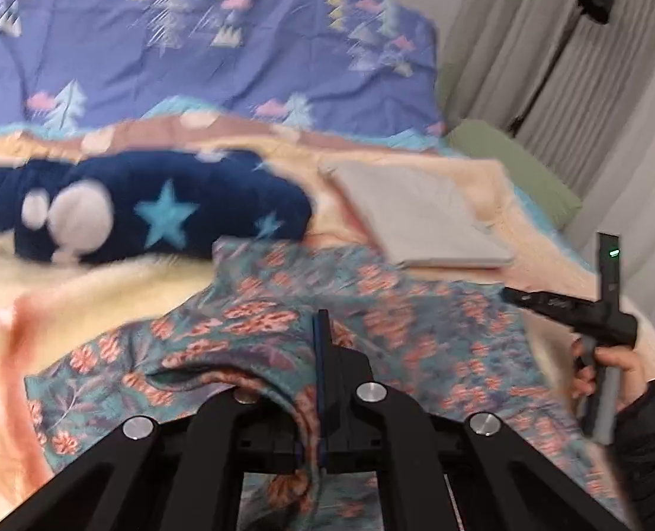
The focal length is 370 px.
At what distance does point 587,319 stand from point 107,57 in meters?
0.98

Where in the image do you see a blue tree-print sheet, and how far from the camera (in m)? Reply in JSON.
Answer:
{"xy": [196, 41], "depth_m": 0.731}

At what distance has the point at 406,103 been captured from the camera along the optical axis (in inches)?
42.25

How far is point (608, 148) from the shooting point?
1.02 metres

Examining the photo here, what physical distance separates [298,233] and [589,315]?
28.8 cm

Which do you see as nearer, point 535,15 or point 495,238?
point 495,238

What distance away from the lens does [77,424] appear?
0.566ft

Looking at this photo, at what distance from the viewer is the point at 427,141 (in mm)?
1069

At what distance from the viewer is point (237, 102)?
0.85m

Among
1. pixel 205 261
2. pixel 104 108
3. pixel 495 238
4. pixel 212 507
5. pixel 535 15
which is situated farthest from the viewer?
pixel 535 15

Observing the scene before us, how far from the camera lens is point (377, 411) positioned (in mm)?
74

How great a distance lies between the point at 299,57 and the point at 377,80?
10.35 inches

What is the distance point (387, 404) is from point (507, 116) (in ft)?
4.95

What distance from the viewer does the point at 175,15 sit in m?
0.68

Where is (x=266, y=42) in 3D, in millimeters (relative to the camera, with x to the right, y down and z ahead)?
(-159, -589, 828)

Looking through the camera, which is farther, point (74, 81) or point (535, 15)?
point (535, 15)

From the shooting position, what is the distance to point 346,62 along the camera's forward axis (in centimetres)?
94.1

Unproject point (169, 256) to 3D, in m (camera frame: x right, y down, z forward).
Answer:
(-0.142, -0.006, 0.306)
